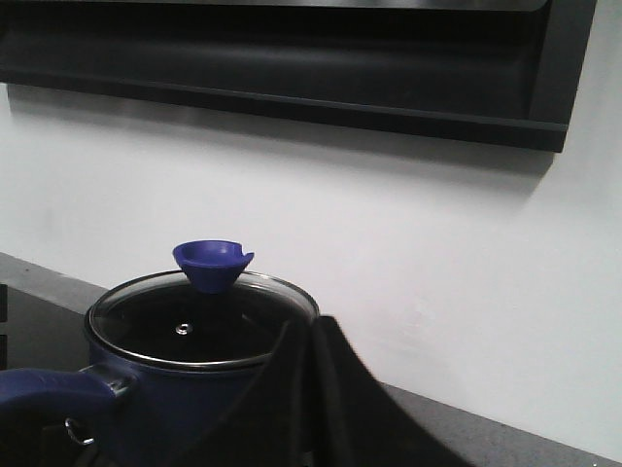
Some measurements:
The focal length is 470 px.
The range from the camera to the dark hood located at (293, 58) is 0.57 m.
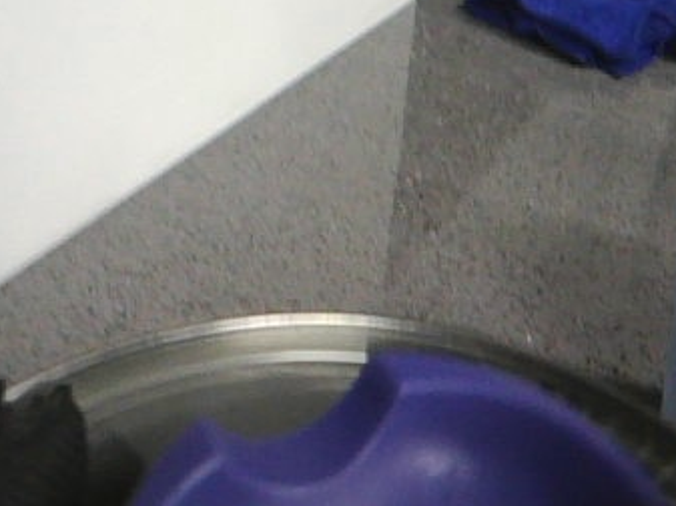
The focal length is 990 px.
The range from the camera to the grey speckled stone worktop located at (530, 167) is 0.56 m.
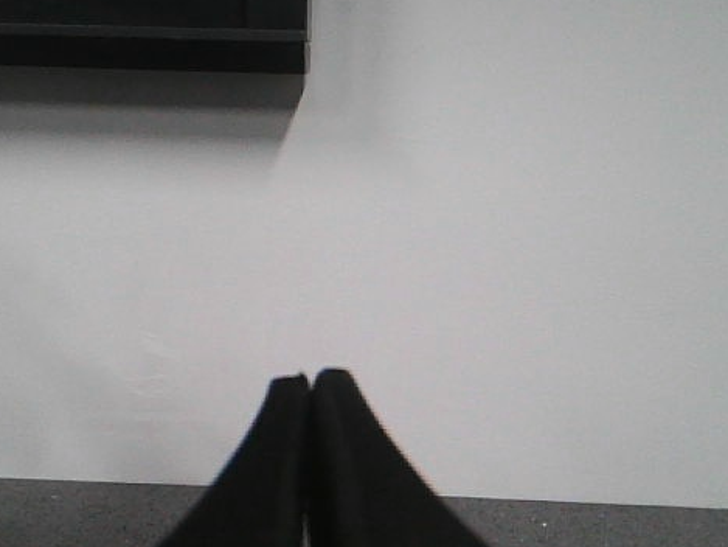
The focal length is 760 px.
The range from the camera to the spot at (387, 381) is 0.57 m.
